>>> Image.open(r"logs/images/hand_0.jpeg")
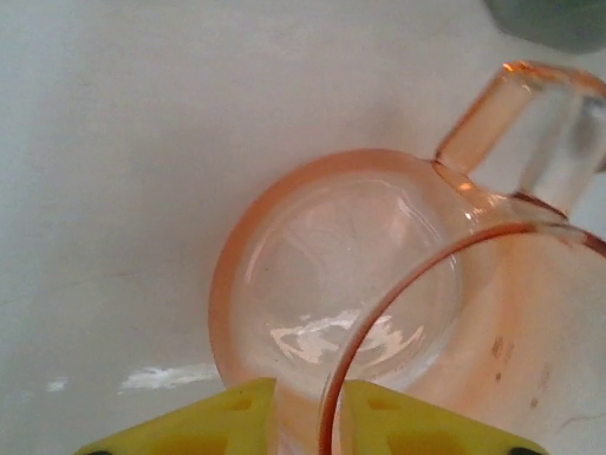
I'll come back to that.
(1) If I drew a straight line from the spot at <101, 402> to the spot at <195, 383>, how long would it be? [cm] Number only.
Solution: 3.1
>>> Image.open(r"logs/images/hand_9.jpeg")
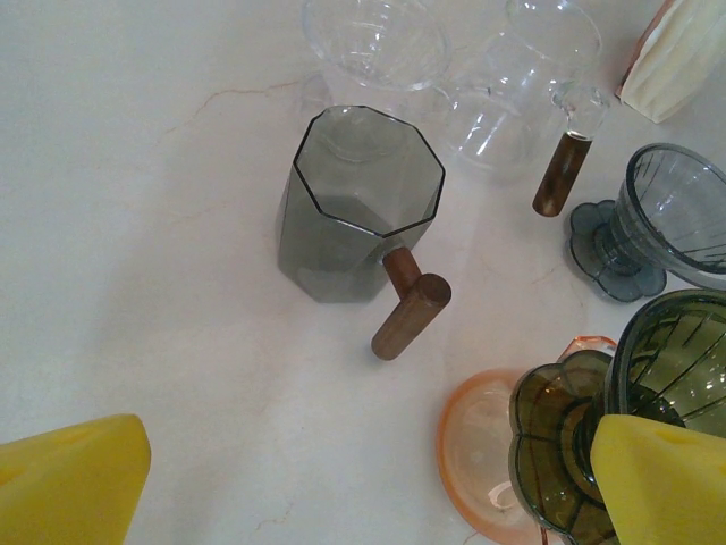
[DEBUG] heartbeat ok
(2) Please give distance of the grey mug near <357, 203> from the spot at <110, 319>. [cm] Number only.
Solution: 18.2
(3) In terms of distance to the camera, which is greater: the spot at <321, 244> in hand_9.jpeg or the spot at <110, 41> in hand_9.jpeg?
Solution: spot at <110, 41> in hand_9.jpeg
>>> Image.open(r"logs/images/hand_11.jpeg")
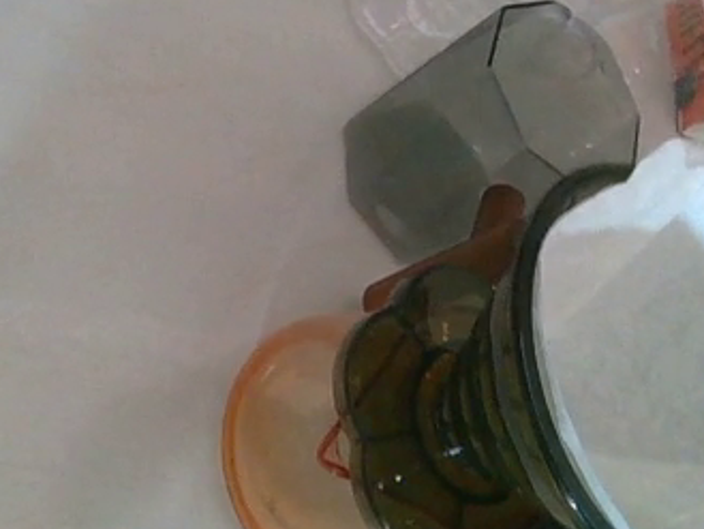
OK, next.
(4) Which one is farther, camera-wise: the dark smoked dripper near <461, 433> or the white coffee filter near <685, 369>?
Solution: dark smoked dripper
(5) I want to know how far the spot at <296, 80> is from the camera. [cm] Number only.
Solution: 37.8
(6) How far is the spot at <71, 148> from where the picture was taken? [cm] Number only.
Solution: 30.8
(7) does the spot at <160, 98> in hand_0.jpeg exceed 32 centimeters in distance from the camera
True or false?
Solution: false
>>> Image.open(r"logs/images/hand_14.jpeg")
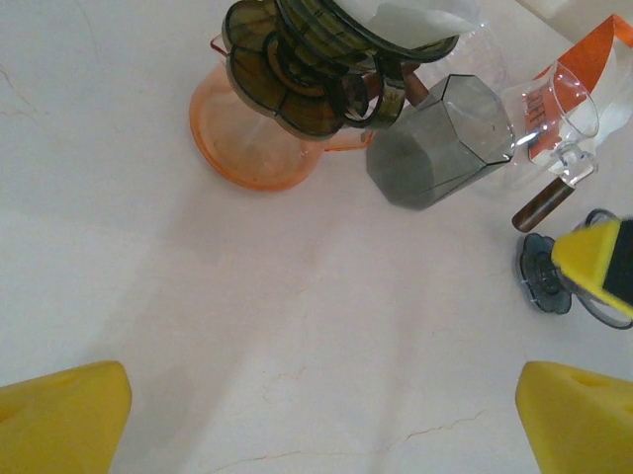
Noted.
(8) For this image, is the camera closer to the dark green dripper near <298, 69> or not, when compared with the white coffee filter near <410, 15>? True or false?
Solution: false
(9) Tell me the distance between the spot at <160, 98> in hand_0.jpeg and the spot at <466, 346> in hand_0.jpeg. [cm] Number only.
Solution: 13.4
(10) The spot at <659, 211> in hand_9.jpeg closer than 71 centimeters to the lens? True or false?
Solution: true
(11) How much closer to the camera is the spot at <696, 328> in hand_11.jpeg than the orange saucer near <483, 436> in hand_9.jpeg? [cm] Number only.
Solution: 9.6
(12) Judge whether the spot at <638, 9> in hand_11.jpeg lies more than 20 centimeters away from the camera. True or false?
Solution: true
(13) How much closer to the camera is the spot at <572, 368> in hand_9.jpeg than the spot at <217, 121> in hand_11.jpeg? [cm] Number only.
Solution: 12.5
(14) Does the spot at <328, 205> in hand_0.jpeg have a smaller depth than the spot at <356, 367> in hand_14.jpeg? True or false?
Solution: true
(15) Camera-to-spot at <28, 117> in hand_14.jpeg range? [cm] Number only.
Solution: 23.3
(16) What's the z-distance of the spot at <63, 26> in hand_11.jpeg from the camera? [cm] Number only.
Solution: 32.0
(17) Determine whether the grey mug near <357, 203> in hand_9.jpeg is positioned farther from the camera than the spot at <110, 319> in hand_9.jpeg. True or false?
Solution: true
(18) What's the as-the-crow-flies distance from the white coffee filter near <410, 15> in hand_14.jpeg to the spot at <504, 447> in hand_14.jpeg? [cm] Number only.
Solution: 37.0
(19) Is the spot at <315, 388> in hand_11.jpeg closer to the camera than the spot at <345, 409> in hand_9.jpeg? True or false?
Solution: false
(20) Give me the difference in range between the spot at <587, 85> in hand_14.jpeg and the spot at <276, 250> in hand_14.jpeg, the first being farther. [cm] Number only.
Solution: 15.9
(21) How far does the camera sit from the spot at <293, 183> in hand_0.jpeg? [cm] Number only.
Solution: 15.6
